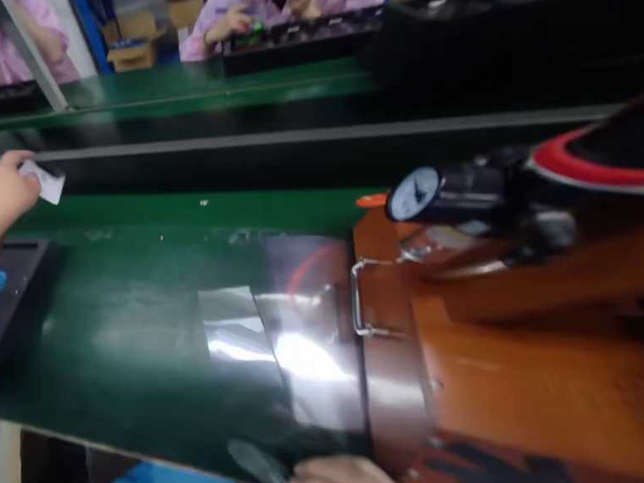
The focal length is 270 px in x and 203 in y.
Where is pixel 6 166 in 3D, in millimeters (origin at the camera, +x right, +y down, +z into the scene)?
(-345, -134, 200)

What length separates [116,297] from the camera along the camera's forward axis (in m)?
0.306

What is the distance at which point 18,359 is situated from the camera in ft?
0.670

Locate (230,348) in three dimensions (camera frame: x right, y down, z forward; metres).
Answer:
(-0.089, 0.169, 0.319)

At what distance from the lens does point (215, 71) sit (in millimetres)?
930

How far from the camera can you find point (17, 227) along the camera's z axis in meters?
0.328

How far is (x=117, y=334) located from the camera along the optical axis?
28.0 centimetres

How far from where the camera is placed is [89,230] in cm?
37.7

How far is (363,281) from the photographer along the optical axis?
0.398 metres

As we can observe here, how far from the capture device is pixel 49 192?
0.273m

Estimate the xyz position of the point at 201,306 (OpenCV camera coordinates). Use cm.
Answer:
(-13.4, 11.5, 34.3)

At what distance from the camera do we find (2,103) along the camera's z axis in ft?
1.788
